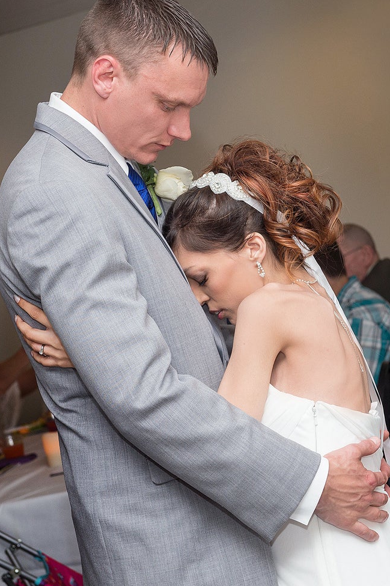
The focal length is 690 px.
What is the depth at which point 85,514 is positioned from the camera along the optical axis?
1.42 meters

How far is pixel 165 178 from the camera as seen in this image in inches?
72.2

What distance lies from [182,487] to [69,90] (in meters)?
0.91

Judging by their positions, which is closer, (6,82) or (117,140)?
(117,140)

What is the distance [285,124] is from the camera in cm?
501

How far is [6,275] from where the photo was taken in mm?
1393

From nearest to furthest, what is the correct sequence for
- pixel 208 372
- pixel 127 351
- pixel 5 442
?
pixel 127 351
pixel 208 372
pixel 5 442

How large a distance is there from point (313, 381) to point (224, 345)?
24cm

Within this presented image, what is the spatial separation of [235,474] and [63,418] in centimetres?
40

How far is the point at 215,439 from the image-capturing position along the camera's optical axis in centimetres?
122

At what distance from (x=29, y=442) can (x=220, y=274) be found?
8.29ft

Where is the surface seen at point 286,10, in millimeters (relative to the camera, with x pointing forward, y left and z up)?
(4861, -645, 1995)

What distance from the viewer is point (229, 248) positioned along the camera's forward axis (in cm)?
162

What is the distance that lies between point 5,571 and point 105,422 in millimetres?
1472

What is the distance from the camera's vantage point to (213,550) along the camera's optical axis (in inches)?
53.9

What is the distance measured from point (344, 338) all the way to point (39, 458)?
203 cm

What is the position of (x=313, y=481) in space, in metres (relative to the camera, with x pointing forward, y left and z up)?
(1.29, -0.22, -0.35)

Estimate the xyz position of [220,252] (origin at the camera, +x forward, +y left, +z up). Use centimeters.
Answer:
(162, -6, 10)

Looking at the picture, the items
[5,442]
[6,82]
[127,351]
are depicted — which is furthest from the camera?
[6,82]

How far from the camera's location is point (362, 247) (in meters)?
4.94

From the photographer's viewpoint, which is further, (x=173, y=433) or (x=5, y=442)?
(x=5, y=442)

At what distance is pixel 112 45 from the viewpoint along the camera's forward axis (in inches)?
58.5

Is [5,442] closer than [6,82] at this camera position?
Yes
